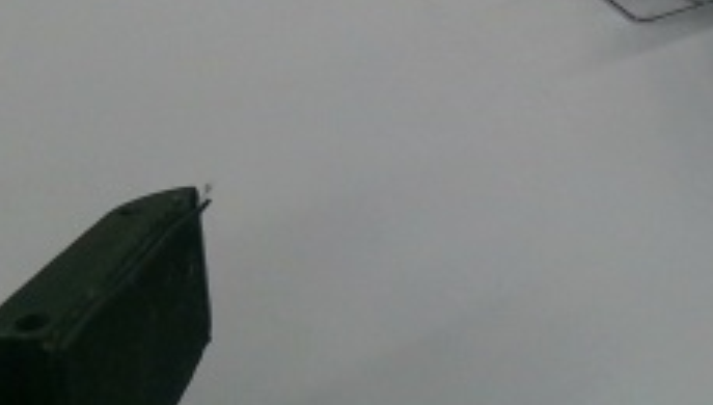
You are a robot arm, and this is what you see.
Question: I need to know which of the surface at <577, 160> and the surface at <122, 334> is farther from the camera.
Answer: the surface at <577, 160>

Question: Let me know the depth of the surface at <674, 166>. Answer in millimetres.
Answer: 262 mm

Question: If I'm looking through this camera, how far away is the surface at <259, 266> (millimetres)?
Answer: 230 mm

